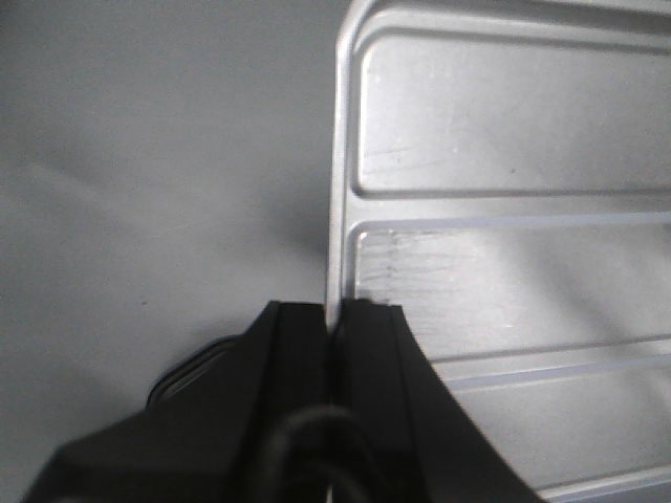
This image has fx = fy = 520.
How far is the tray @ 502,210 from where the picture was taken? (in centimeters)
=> roughly 14.8 cm
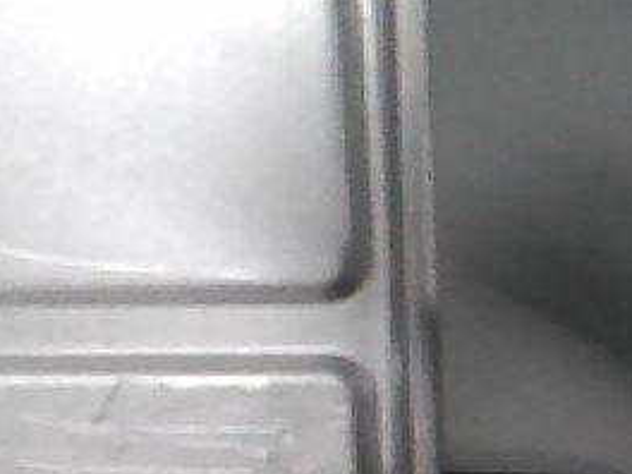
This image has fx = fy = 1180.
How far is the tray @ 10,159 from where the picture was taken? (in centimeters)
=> roughly 12.5 cm
